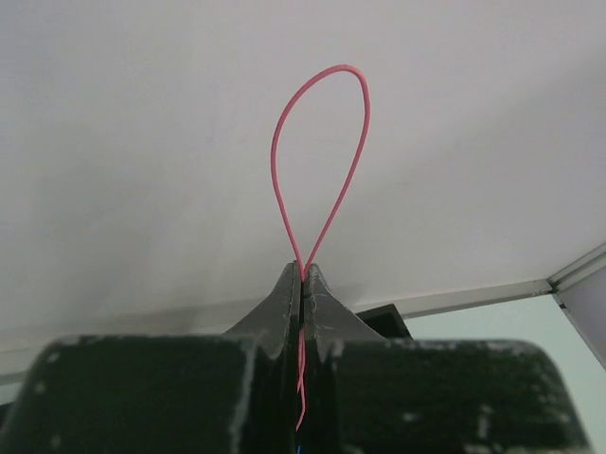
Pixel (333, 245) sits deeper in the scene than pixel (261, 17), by 191 mm.
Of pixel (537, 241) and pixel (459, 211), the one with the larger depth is pixel (537, 241).
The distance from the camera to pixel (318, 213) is 303 mm.
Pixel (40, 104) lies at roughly 166 mm from the camera.
